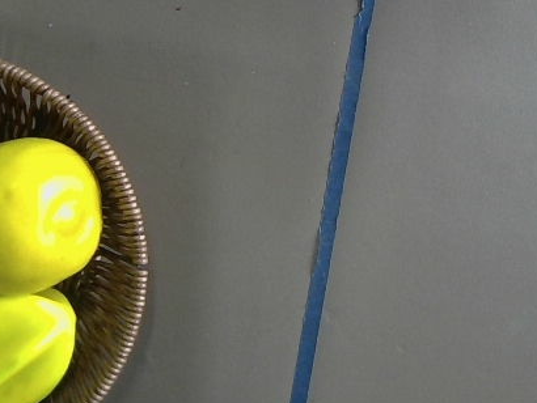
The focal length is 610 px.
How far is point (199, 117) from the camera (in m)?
0.361
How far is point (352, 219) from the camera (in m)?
0.368
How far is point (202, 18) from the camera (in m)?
0.358
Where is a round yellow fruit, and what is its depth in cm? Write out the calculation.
Pixel: (21, 203)
Edge pixels: (0, 144), (49, 285)
Size in pixels = √((49 - 0)² + (285 - 144)²) = 149 px
Real size ≈ 7.3 cm
Depth = focal length · real size / size in pixels = 610 · 7.3 / 149 = 29.9 cm
